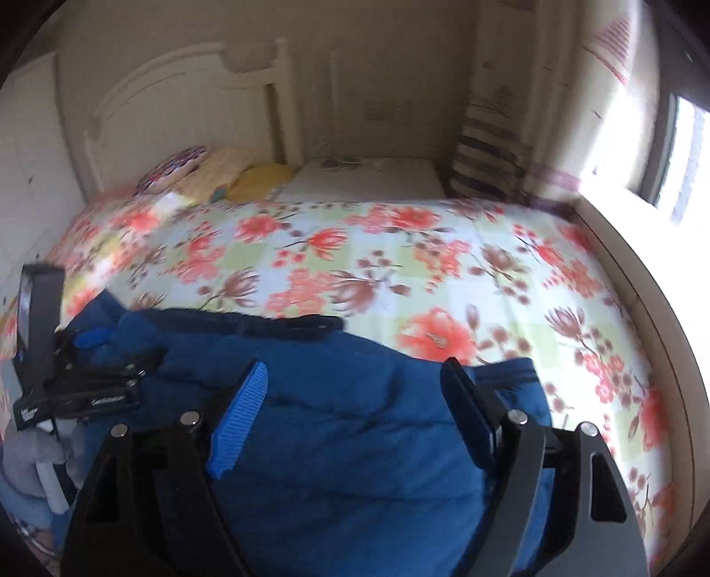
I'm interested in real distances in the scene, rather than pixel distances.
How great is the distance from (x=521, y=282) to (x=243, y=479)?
0.338 metres

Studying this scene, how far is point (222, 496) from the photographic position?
12.0cm

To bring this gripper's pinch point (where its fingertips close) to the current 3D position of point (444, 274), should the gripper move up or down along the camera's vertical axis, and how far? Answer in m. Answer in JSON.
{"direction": "up", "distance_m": 0.055}

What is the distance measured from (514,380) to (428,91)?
1053 mm

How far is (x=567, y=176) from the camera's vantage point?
32.0 centimetres

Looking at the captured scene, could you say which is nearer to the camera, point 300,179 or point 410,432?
point 410,432

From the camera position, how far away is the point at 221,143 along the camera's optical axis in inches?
39.32

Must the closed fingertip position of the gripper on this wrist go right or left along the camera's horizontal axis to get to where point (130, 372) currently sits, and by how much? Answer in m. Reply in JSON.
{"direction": "left", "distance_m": 0.177}

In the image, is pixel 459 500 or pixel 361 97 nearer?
pixel 459 500

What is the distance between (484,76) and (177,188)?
3.465 feet

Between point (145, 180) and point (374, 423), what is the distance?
1.191 meters

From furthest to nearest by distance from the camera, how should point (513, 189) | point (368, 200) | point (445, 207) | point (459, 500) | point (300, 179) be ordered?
1. point (300, 179)
2. point (368, 200)
3. point (513, 189)
4. point (445, 207)
5. point (459, 500)

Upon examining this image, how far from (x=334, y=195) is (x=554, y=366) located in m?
0.735

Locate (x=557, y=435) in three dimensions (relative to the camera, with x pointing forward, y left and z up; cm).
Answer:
(6.1, -6.6, -4.7)

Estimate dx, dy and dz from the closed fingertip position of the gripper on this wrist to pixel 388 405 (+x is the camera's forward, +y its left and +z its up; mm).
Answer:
(35, -21, -36)

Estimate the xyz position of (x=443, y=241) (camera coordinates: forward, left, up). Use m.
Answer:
(0.347, -0.119, 0.065)

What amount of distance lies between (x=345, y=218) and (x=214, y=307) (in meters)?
0.223

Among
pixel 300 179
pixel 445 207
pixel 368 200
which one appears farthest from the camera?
pixel 300 179

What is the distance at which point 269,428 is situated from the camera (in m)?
0.155

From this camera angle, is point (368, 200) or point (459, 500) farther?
point (368, 200)

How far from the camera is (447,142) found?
3.096ft

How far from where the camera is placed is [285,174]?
3.192 feet

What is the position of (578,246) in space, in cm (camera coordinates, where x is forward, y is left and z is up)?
(32.5, -36.0, 7.1)

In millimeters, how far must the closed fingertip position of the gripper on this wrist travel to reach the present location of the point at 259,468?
95

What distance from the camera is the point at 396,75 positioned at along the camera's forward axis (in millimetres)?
779

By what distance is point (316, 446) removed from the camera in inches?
5.83

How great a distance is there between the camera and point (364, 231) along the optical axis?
369 mm
